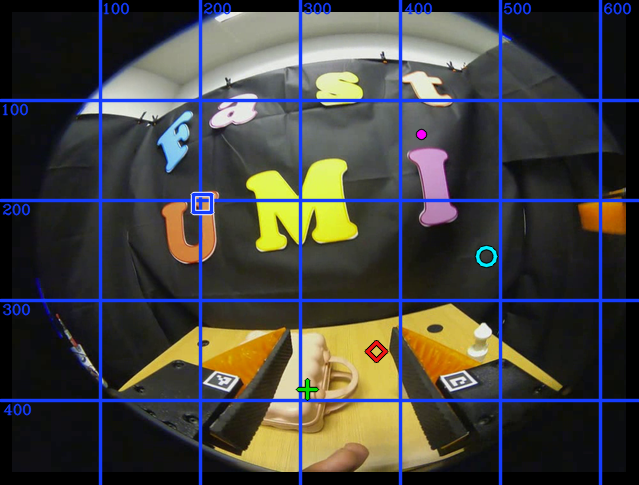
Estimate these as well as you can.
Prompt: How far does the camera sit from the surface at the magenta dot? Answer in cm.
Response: Roughly 53.5 centimetres from the viewpoint.

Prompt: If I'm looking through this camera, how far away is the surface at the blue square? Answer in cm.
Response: Estimated at 63.3 centimetres.

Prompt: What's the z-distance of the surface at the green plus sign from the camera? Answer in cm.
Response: Looks like 22.3 centimetres.

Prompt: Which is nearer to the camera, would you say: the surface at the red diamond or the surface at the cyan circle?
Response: The surface at the red diamond is closer to the camera.

